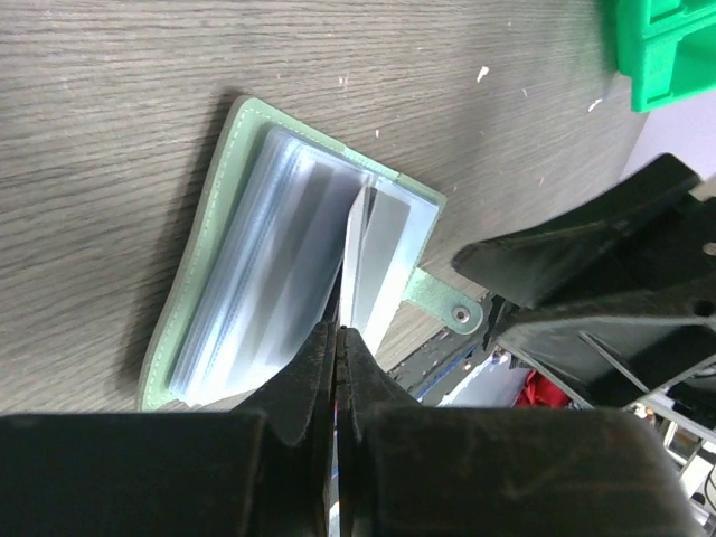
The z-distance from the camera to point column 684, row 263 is 223 millimeters.
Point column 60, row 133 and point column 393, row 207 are 142 millimeters apart.
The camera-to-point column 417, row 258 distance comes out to 266 millimeters.
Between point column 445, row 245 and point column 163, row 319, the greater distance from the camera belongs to point column 445, row 245.
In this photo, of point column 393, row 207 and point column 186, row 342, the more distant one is point column 393, row 207.
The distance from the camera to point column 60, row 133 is 104 millimeters.
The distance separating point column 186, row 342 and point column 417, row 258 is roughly 146 millimeters.
